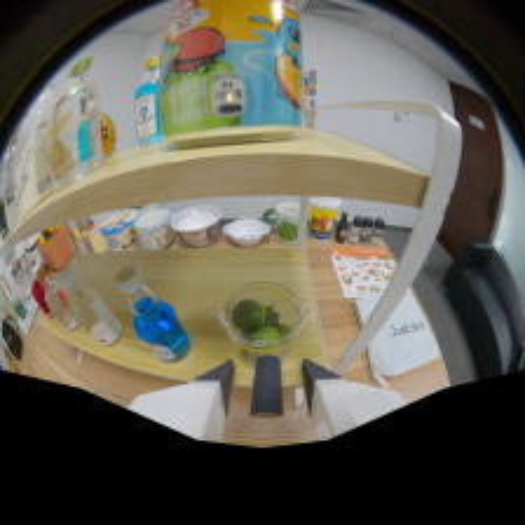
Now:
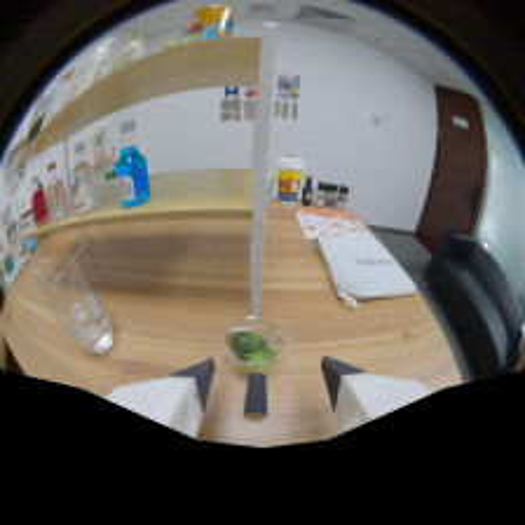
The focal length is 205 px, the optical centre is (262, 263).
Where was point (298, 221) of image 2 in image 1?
[335, 270]
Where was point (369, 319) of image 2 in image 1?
hidden
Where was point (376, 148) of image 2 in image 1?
[397, 147]
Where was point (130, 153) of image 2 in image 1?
[148, 317]
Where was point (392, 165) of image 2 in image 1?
[413, 164]
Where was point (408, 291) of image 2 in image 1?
[434, 358]
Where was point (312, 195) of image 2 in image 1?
[347, 232]
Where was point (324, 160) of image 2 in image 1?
hidden
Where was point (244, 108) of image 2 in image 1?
hidden
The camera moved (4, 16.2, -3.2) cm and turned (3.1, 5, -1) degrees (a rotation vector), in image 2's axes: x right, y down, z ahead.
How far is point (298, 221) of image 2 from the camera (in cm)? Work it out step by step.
Same point in image 1: (335, 270)
Lens distortion: small
Without the rotation = (335, 270) rotated by (-3.1, -5, 1) degrees = (315, 282)
Disparity in y = 282 - 221 = 61 px
Pixels from centre = 282 - 263 = 19 px
Depth = (focal length * move down - pixels from centre * move ahead) / disparity = (205 * 16.2 - 19 * (-3.2)) / 61 = (3321 - (-60.8)) / 61 = 3381.8 / 61 = 55.4 cm
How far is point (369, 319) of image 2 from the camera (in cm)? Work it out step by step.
Same point in image 1: hidden, so can't triangulate
Depth by eye ≈ 28.0 cm
